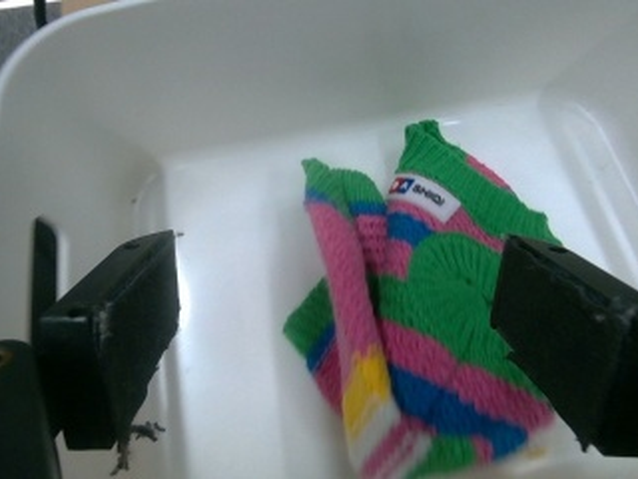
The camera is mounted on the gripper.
(1) Camera distance of the spot at (x=252, y=214)?
[A] 22 cm [B] 12 cm [C] 41 cm
Solution: [A]
(2) Quick one: depth of the spot at (x=619, y=114)?
[A] 36 cm [B] 23 cm
Solution: [B]
(3) Check if the spot at (x=599, y=228) is closer to camera than the spot at (x=437, y=270).
[A] No [B] Yes
Solution: [A]
(4) Which is farther from the spot the photo was taken from, the spot at (x=433, y=460) or the spot at (x=148, y=182)?
[A] the spot at (x=433, y=460) [B] the spot at (x=148, y=182)
Solution: [B]
